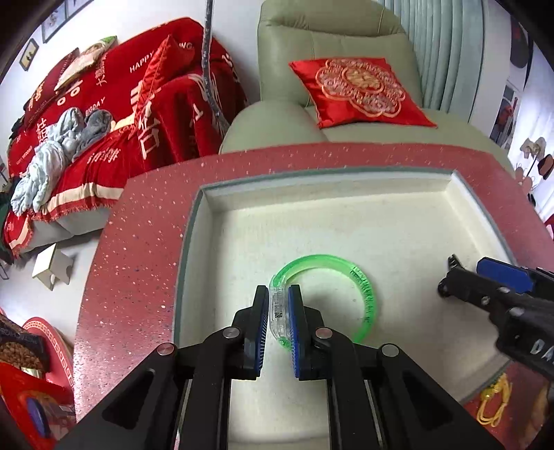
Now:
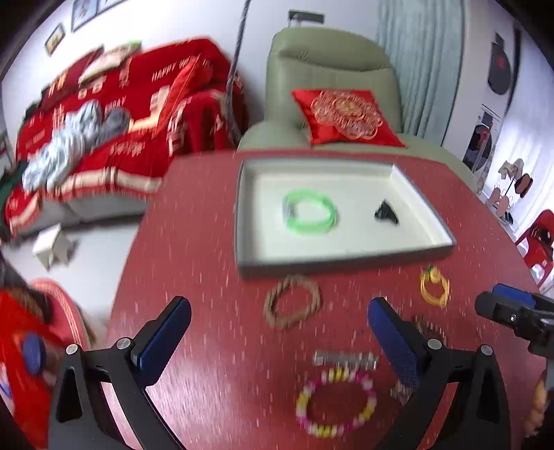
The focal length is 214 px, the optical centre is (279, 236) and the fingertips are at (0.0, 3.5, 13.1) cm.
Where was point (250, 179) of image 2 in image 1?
[218, 214]
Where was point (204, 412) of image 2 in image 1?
out of view
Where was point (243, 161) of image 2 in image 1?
[201, 188]
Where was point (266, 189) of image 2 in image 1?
[247, 229]
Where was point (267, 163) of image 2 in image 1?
[241, 187]
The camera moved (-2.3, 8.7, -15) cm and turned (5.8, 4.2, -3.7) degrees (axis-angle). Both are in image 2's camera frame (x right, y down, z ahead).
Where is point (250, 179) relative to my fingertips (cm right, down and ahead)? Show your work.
Same point in image 1: (218, 214)
Lens distortion: small
Corrected for the turn = (218, 214) rotated by (-5.8, -4.2, 3.7) degrees = (202, 231)
Shift in y = 231 - 179 = 52 px
Pixels from centre = 231 - 236 = -5 px
Depth = (focal length × move down - pixels from centre × move ahead) / shift = (214 × 8.7 - (-5) × (-15)) / 52 = (1861.8 - 75) / 52 = 1786.8 / 52 = 34.4 cm
Right of the camera ≈ -4.8 cm
Down from the camera ≈ -9.5 cm
From the fingertips = (right, down, depth) - fingertips = (-4.8, -9.5, 34.4) - (0.0, 3.5, 13.1) = (-4.8, -13.0, 21.3) cm
Is that point where the fingertips would close? no
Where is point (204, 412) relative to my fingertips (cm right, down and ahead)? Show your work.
Same point in image 1: out of view, so can't triangulate
Depth ≈ 12.9 cm
Right of the camera ≈ -6.5 cm
Down from the camera ≈ 15.1 cm
From the fingertips = (right, down, depth) - fingertips = (-6.5, 15.1, 12.9) - (0.0, 3.5, 13.1) = (-6.5, 11.6, -0.2) cm
Is that point where the fingertips would close? no
